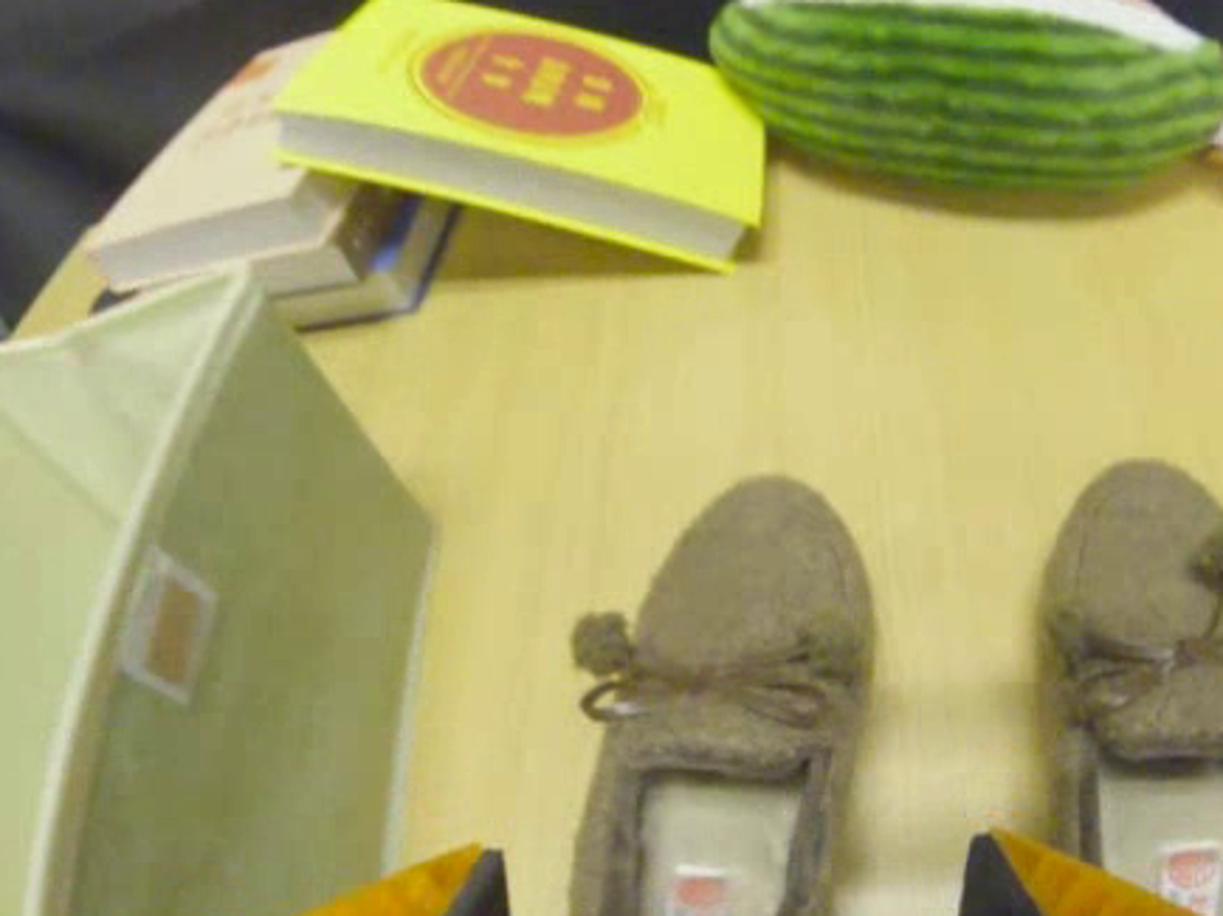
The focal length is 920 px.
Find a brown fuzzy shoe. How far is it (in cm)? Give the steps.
Position in the image: (728, 672)
Opposite edges: (593, 785), (844, 793)
Size in pixels = sqrt((844 - 593)**2 + (793 - 785)**2) = 251 px
Real size ~ 6.8 cm
Distance from the camera = focal length * real size / size in pixels = 920 * 6.8 / 251 = 24.9 cm
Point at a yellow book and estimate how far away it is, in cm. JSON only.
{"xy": [463, 102], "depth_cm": 43.3}
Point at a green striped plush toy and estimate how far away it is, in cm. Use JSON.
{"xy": [953, 74], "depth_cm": 40.3}
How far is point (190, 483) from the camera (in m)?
0.233
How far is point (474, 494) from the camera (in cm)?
41.8
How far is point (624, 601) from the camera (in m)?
0.365
